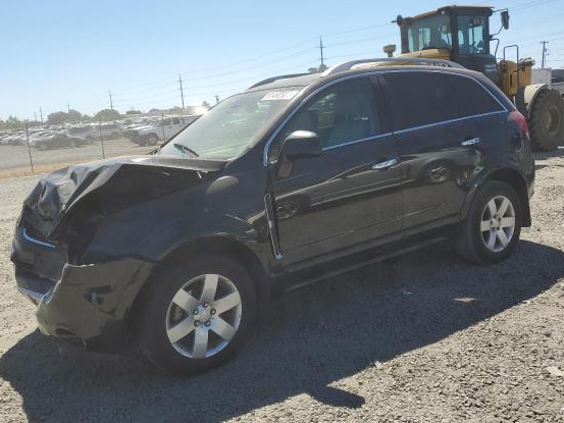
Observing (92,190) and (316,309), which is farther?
(316,309)

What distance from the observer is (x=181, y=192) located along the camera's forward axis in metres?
3.24

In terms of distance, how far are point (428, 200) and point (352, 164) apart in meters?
0.89

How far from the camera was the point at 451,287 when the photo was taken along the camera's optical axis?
4.54 meters

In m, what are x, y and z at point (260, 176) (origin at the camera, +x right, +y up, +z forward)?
(-0.14, 0.23, 3.51)

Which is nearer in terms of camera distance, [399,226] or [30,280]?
[30,280]

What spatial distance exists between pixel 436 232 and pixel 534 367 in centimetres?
159

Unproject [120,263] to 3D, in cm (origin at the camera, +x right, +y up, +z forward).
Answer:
(-91, -30, 299)

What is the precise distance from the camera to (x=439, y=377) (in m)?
3.13

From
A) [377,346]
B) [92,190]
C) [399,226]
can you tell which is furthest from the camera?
[399,226]

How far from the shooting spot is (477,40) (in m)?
11.8

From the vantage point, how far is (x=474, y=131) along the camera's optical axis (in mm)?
4723

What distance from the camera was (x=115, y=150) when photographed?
32.6 m

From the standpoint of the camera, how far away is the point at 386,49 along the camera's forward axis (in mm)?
12180

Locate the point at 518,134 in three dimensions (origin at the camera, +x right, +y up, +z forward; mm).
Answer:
(2228, 730, 5030)

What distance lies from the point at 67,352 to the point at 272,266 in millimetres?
1391

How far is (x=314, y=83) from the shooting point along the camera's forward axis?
13.1 feet

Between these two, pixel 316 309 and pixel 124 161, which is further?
pixel 316 309

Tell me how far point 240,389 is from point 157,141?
36321mm

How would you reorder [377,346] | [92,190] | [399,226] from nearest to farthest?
[92,190] → [377,346] → [399,226]

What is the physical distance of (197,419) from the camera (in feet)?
9.49

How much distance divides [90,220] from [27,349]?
146 centimetres

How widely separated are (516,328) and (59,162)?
24693mm
